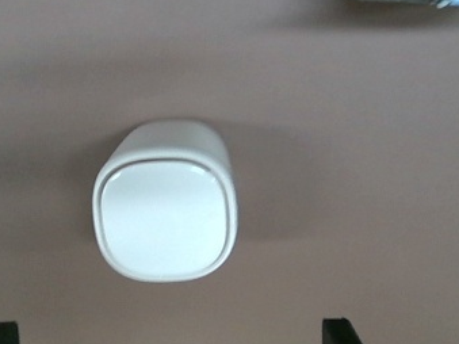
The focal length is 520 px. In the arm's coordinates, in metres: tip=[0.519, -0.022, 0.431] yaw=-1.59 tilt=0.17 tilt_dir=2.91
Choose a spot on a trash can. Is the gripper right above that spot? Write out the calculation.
Trash can: at (164, 202)
Spot straight below the gripper: (215, 68)
Offset right in the picture ≈ -0.044 m
Offset up in the picture ≈ -0.099 m
Picture right, in the arm's axes = (cos(yaw), sin(yaw)) = (cos(-1.59), sin(-1.59)) = (-0.019, -1.000)
Picture up, in the arm's axes = (-sin(yaw), cos(yaw)) = (1.000, -0.019)
Move = offset right · picture right + offset up · picture up = -0.044 · (-0.019, -1.000) + (-0.099) · (1.000, -0.019) = (-0.098, 0.046) m
Goal = tip + move = (0.519, -0.022) + (-0.098, 0.046) = (0.421, 0.024) m
Length of the move = √((-0.098)² + 0.046²) = 0.108 m
Lined up (within 0.02 m)? 0.108 ≥ 0.02, so no
